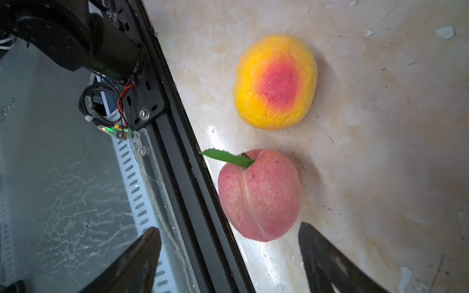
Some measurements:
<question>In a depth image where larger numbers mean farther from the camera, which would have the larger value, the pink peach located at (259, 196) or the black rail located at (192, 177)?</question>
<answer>the black rail</answer>
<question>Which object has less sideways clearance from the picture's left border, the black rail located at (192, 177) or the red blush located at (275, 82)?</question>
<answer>the black rail</answer>
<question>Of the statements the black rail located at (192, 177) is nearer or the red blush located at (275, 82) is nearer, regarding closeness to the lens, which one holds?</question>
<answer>the red blush is nearer</answer>
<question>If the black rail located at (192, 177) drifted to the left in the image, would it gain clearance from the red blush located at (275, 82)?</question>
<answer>yes</answer>
